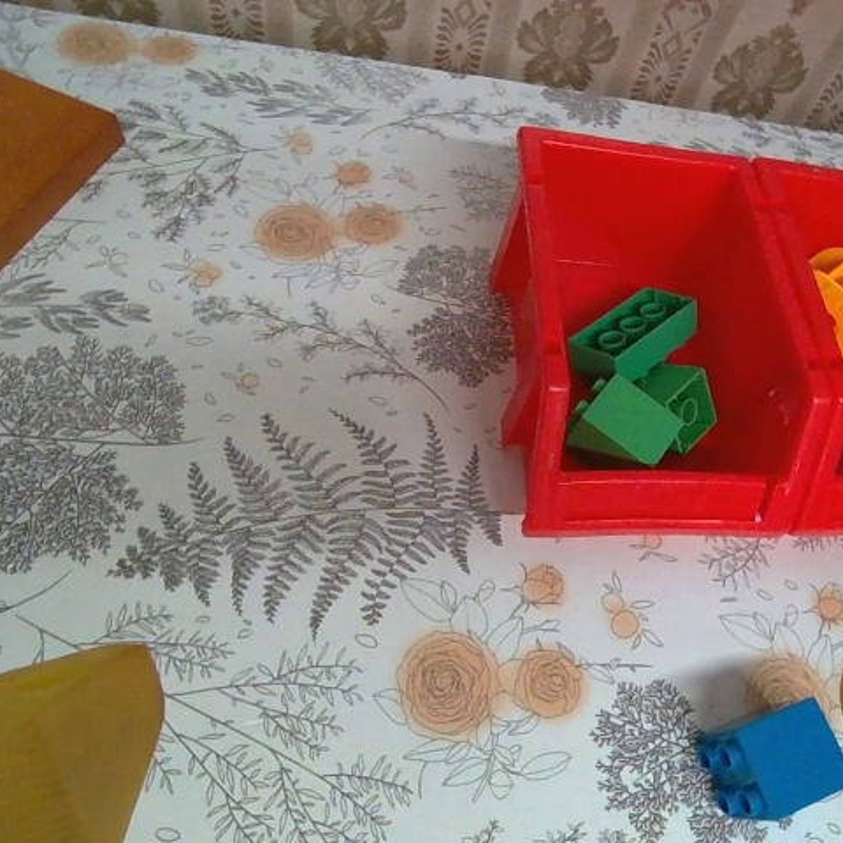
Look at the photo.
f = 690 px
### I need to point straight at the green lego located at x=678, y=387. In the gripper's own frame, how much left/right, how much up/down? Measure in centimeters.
To center the green lego located at x=678, y=387 on the tool axis, the gripper moves 8.7 cm right and 5.3 cm down.

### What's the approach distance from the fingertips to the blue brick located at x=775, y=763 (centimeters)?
Roughly 10.0 cm.

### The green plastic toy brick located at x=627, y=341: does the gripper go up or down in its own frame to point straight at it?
In the gripper frame, pointing straight at the green plastic toy brick located at x=627, y=341 requires the gripper to move down.

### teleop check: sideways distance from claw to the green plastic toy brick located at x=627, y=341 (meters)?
Roughly 0.067 m right for the green plastic toy brick located at x=627, y=341.

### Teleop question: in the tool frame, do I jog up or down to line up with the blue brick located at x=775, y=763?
In the gripper's own frame, pointing straight at the blue brick located at x=775, y=763 requires the gripper to move down.

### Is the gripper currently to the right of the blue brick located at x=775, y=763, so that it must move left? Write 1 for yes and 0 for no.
0

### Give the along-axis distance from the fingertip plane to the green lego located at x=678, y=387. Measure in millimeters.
I'd say 227 mm.

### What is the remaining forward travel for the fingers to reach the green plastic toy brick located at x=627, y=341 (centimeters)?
25.3 cm more.

